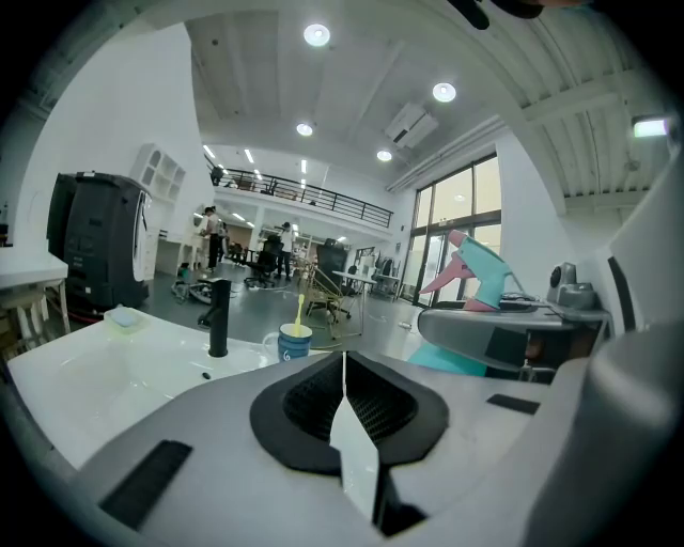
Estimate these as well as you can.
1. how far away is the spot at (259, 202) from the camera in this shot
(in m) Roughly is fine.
approx. 4.77 metres
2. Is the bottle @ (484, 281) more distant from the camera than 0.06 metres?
yes
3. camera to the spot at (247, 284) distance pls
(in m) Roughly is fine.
approx. 2.75 metres
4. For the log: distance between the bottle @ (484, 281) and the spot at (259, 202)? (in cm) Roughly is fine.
approx. 596 centimetres
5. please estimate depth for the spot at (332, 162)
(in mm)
approx. 5056 millimetres
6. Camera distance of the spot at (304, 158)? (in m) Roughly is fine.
approx. 4.79 metres
